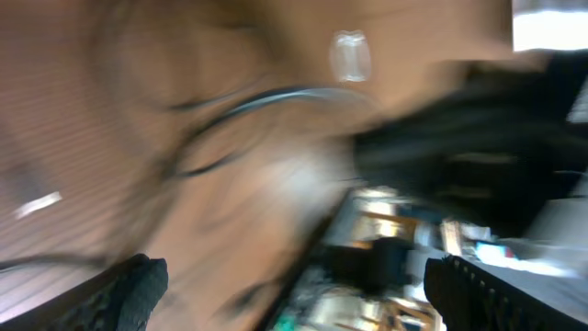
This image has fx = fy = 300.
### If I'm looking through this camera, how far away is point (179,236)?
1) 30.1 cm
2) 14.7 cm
1) 30.1 cm

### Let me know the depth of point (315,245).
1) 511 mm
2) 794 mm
1) 511 mm

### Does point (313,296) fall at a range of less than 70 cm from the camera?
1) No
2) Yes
2) Yes

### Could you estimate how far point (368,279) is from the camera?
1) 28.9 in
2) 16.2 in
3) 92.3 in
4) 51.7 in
2) 16.2 in

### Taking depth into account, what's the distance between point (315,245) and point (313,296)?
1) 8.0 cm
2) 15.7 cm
1) 8.0 cm

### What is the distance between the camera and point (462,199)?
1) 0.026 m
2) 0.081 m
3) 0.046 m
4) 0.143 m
4) 0.143 m

